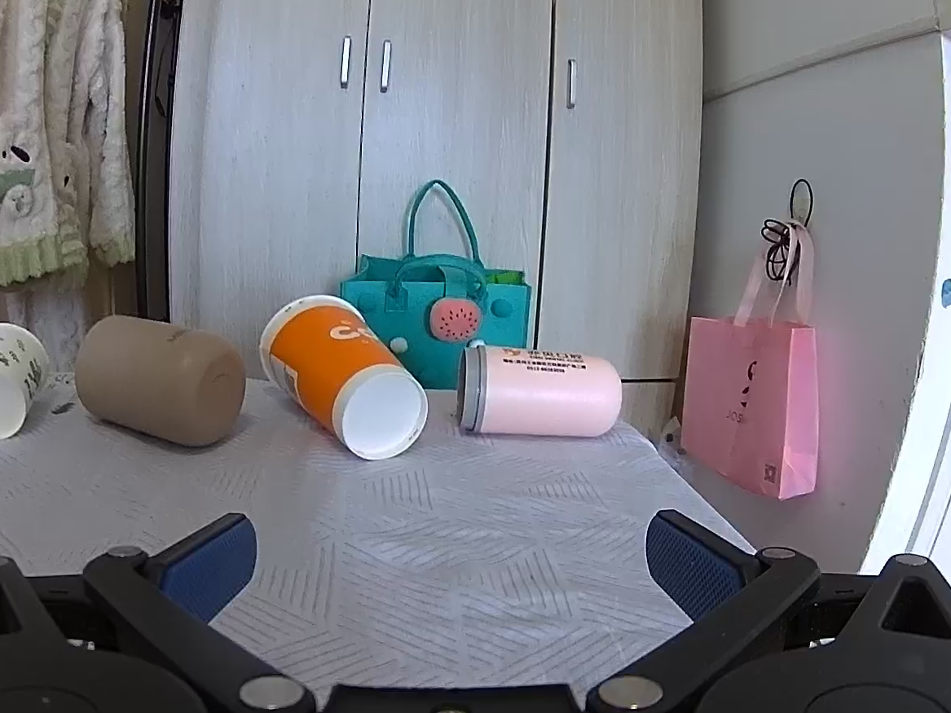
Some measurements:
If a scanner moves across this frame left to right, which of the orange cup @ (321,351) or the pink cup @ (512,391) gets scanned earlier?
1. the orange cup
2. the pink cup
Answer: 1
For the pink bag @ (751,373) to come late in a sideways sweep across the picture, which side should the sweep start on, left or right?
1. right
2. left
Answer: 2
